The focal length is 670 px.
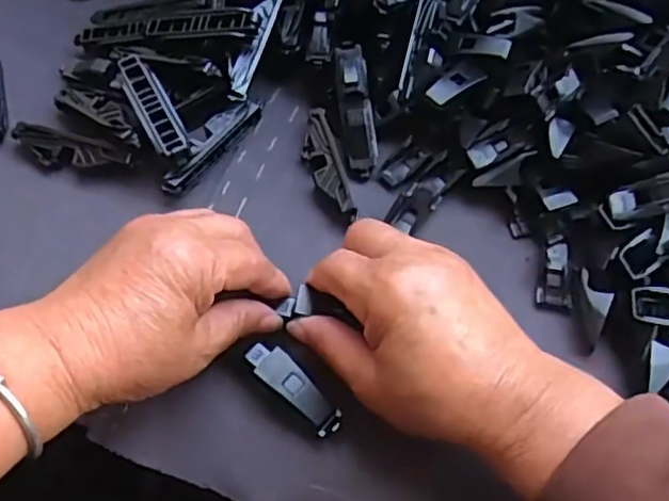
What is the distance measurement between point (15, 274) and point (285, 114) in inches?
7.32

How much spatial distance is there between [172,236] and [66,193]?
147mm

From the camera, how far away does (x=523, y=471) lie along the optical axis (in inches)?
10.43

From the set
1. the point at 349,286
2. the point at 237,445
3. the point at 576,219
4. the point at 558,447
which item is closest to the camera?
the point at 558,447

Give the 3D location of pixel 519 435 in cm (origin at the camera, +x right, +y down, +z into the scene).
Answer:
(7.2, 7.3, 26.7)

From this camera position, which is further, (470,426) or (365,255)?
(365,255)

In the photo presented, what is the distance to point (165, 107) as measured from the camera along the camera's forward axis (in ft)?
1.265

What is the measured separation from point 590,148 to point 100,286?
26.1 cm

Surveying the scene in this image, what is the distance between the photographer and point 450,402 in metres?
0.273

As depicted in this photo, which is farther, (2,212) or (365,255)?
(2,212)

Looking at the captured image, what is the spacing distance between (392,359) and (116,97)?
241 millimetres

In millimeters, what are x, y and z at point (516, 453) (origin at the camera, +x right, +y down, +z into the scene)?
(71, 79, 266)

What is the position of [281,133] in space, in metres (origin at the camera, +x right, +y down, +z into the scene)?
(-0.033, -0.072, 0.414)

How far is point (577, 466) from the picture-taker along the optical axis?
254mm

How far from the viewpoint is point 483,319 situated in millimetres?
288

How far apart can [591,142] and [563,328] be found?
10.2 cm

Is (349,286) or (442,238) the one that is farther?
(442,238)

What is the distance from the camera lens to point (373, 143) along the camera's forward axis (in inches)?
15.74

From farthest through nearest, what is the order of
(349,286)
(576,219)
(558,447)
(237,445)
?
(576,219) → (237,445) → (349,286) → (558,447)

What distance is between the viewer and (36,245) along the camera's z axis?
15.19 inches

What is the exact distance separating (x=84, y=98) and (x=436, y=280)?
0.250 m

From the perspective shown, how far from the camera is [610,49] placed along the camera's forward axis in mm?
392

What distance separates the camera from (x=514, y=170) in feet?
1.255
